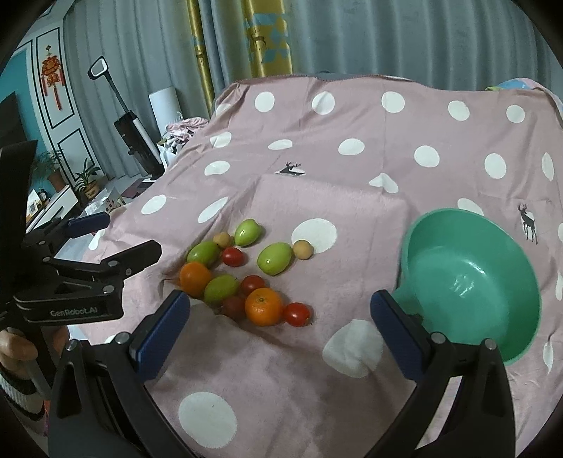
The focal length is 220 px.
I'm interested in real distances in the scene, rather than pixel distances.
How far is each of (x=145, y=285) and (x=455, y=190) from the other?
0.60 meters

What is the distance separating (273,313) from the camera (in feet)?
0.70

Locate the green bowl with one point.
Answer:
(471, 282)

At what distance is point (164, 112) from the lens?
37.50 inches

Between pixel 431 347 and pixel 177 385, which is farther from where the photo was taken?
pixel 177 385

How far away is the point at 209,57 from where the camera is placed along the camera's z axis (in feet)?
2.56

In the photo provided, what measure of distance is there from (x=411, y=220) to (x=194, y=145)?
0.64 meters

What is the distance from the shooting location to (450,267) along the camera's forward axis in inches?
9.02

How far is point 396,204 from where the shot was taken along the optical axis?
1.015ft

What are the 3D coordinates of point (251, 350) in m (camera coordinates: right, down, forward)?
(-0.030, 0.116, 0.185)

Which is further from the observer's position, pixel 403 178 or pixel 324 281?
pixel 403 178

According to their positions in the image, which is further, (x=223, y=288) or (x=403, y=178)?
(x=403, y=178)

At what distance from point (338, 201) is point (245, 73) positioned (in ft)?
3.20

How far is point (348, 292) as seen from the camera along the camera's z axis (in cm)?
23.3

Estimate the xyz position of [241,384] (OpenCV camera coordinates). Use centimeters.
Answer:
(-4.0, 15.2, 17.1)

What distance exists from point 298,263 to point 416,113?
0.51m

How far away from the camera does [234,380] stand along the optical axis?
0.572ft

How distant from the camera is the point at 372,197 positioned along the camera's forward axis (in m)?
0.33
